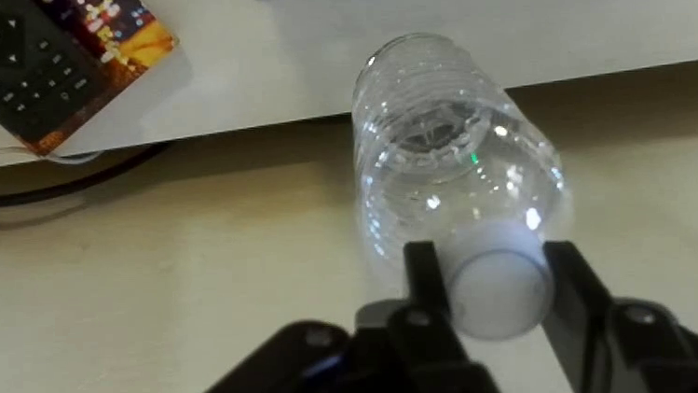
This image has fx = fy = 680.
> Of the spot at (299, 30) and the spot at (20, 375), which sits deeper in the scene?
The spot at (299, 30).
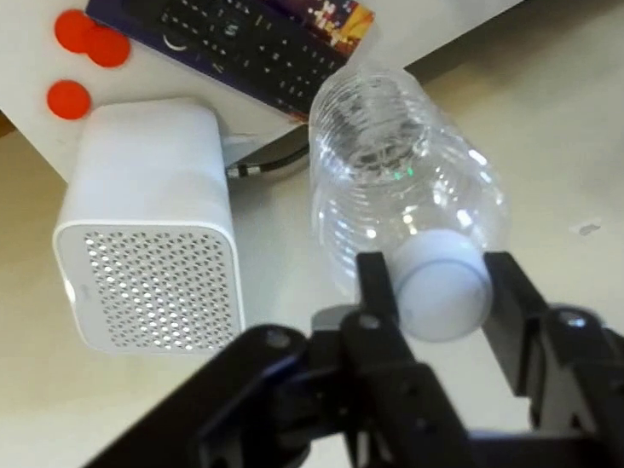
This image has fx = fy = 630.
> Of the spot at (491, 61) and the spot at (173, 135), which sits deeper in the scene?
The spot at (491, 61).
